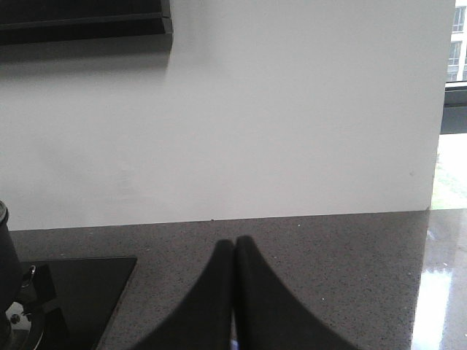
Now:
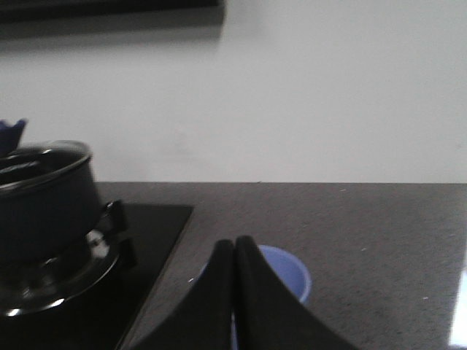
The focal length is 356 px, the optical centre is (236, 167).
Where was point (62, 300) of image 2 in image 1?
out of view
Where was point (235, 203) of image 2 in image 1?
[185, 248]
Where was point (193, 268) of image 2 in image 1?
[136, 340]
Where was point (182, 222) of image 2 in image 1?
[123, 278]
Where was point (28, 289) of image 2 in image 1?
out of view
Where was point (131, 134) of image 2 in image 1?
[64, 176]
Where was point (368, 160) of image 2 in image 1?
[322, 191]
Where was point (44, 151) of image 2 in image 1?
out of view
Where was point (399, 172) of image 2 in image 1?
[353, 202]
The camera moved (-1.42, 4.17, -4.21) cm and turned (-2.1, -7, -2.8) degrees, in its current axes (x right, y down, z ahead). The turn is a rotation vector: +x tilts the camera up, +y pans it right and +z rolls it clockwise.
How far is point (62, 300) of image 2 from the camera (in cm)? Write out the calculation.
In image 1: out of view, so can't triangulate
Depth ≈ 39.5 cm
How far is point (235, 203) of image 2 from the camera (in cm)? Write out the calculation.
In image 1: (185, 248)
Lens distortion: small
Without the rotation = (185, 248) rotated by (2.1, 7, 2.8) degrees = (226, 232)
Shift in y = 232 - 203 = 29 px
Pixels from centre = 232 - 167 = 65 px
Depth = (focal length * move down - pixels from centre * move ahead) / shift = (356 * 4.17 - 65 * (-4.21)) / 29 = (1484.52 - (-273.65)) / 29 = 1758.17 / 29 = 60.6 cm
